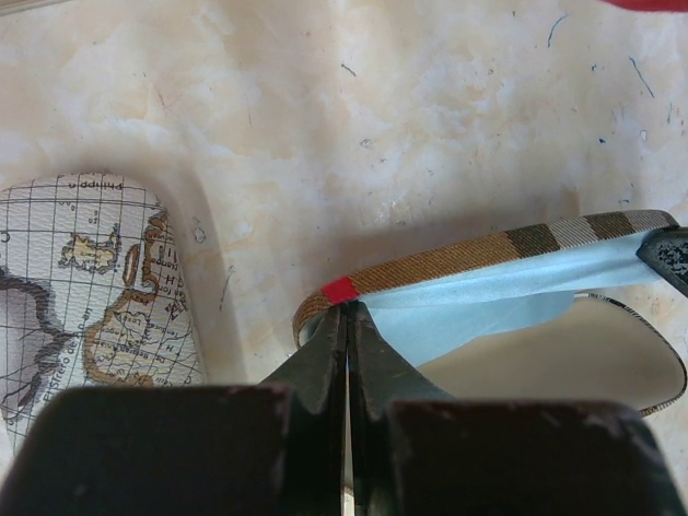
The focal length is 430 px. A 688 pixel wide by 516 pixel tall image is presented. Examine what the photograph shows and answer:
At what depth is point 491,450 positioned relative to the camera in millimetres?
31

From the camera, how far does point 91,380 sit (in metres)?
0.132

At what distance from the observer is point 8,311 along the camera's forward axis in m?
0.126

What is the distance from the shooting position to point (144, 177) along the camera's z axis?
16.5 cm

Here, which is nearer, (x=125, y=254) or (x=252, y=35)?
(x=125, y=254)

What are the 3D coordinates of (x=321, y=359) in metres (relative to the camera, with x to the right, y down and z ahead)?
(-0.005, 0.022, 0.094)

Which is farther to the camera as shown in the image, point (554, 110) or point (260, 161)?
point (554, 110)

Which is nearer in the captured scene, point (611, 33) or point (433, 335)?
point (433, 335)

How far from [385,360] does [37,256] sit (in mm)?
109

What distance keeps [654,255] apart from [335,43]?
151 mm

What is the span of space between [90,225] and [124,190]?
0.050 ft

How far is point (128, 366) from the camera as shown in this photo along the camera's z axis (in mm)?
136

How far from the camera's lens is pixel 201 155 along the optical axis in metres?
0.169

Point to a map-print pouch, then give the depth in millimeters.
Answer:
(90, 291), 131 millimeters

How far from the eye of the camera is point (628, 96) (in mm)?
211

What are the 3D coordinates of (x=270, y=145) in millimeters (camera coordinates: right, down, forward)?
(-30, -46, 174)

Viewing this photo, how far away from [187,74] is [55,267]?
8.6 centimetres

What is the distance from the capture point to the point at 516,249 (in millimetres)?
145
